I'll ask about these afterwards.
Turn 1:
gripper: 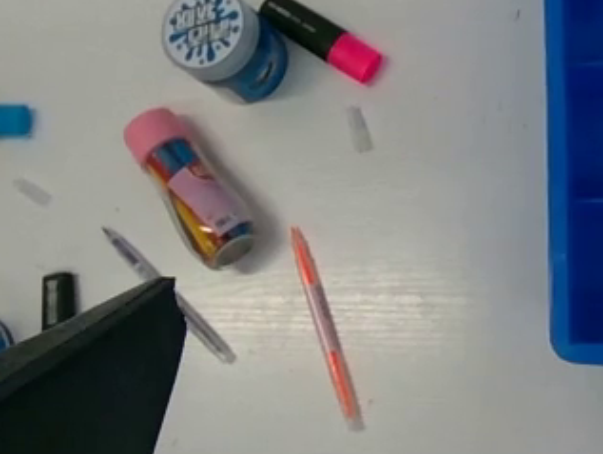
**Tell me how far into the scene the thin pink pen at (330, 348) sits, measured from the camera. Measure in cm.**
51.5

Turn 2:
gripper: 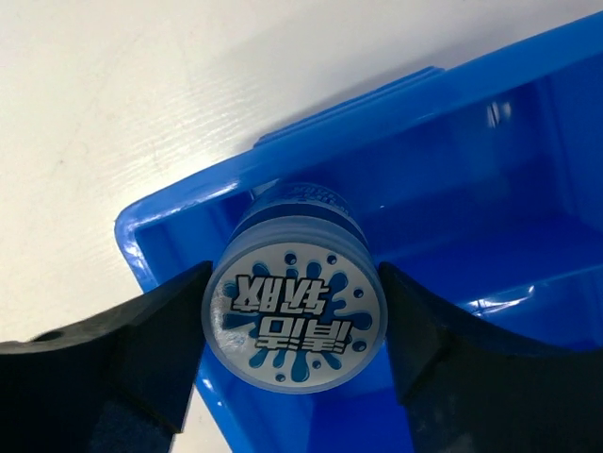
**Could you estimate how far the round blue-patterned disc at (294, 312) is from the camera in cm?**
12.4

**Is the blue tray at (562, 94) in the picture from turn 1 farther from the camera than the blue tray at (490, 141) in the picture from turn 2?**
Yes.

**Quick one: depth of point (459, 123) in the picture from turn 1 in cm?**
50.8

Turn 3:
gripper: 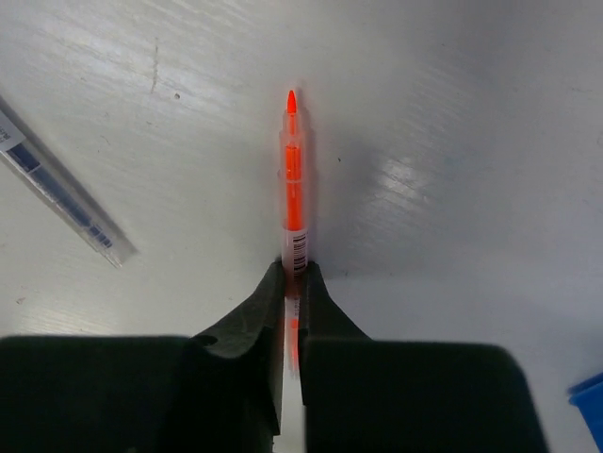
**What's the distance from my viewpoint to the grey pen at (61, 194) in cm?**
12.6

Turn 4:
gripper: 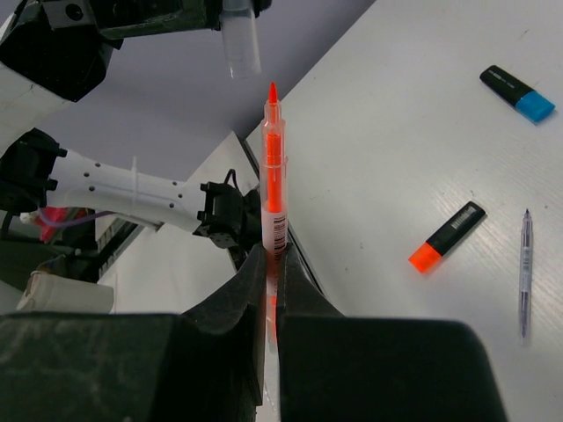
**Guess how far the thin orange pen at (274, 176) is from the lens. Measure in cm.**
11.6

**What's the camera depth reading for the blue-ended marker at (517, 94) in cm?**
41.9

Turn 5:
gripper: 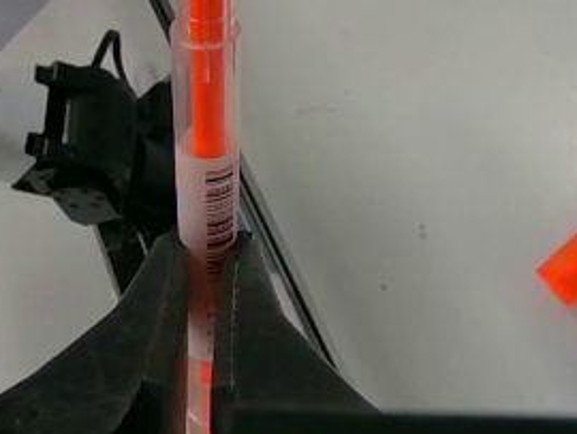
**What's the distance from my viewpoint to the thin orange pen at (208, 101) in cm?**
11.8

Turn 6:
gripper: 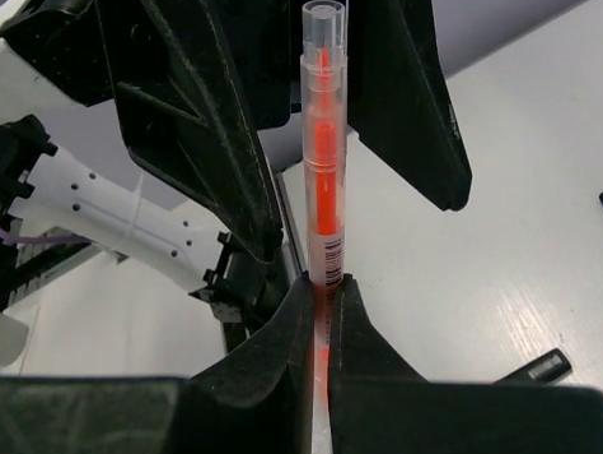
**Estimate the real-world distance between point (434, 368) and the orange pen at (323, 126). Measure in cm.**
47.1

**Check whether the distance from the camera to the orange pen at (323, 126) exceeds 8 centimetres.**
Yes.

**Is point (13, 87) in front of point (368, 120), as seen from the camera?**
No.

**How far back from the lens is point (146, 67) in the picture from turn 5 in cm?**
68.7

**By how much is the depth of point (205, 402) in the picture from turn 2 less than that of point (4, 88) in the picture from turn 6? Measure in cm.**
16.2

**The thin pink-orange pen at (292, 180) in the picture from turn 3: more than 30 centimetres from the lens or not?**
No.

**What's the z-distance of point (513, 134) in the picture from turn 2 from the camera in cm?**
19.0

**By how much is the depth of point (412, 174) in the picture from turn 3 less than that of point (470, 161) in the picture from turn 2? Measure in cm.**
7.9

